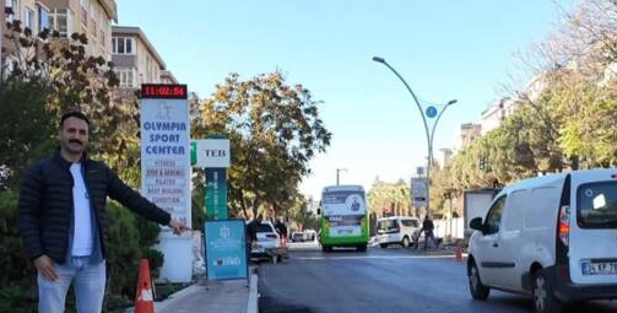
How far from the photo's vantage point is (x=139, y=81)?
73043mm

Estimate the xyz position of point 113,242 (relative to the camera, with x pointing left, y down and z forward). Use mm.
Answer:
(2786, 1229, 11947)

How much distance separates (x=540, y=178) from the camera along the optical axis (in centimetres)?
1109

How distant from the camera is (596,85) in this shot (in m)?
30.9

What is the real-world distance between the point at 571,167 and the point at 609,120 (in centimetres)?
1507

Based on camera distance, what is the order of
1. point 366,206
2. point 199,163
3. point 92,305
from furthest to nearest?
point 366,206 > point 199,163 > point 92,305

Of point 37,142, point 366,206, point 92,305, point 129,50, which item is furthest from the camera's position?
point 129,50

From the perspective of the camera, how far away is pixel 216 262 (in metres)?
15.7

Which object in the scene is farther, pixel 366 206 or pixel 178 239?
pixel 366 206

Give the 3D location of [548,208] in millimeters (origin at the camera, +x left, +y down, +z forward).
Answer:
(-3034, 651, 10458)

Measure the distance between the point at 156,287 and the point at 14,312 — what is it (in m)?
5.67

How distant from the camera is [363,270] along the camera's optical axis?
2192cm

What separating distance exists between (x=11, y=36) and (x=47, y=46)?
927 millimetres

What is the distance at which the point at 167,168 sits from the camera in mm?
17406

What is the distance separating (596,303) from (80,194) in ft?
29.2

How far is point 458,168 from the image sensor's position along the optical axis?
2909 inches

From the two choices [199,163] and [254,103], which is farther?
[254,103]

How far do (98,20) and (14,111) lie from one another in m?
44.2

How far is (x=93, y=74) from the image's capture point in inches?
929

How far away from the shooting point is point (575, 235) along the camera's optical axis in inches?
395

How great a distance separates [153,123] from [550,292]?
975 cm

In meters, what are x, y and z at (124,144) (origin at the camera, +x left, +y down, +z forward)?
(5.05, -0.33, 23.02)

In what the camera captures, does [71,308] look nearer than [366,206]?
Yes
